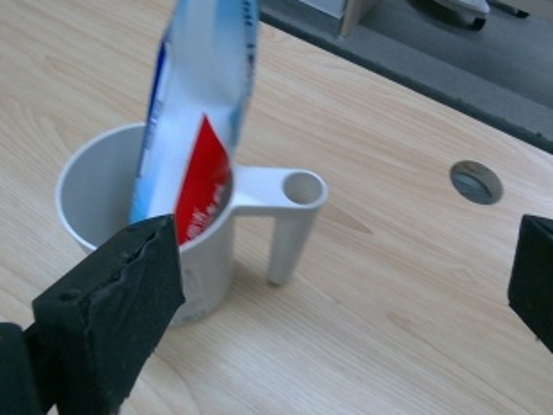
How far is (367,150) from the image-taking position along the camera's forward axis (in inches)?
13.29

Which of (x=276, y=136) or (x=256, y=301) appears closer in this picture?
(x=256, y=301)

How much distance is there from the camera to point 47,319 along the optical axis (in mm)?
61

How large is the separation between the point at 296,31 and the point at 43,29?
1269 millimetres

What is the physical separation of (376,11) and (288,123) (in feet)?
5.371

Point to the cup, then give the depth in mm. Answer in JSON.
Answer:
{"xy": [210, 268], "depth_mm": 189}

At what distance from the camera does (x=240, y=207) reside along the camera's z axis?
17.3cm

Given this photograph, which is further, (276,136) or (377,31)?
(377,31)

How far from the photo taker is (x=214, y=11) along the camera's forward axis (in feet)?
0.433

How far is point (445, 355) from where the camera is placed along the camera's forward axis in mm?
239

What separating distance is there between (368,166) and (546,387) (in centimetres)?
20.1

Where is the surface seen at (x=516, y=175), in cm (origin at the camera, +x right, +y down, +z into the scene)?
(22.2, -3.0, 33.7)

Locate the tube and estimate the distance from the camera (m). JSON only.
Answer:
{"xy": [196, 109], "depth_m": 0.159}

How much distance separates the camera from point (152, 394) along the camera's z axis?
21.8 centimetres

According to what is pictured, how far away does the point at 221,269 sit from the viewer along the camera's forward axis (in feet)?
0.669

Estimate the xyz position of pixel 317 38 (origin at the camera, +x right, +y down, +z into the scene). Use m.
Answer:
(0.164, -0.667, 1.511)

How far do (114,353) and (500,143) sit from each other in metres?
0.393

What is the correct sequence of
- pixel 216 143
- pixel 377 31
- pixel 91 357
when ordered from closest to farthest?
pixel 91 357 < pixel 216 143 < pixel 377 31

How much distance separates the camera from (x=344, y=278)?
26.3 centimetres
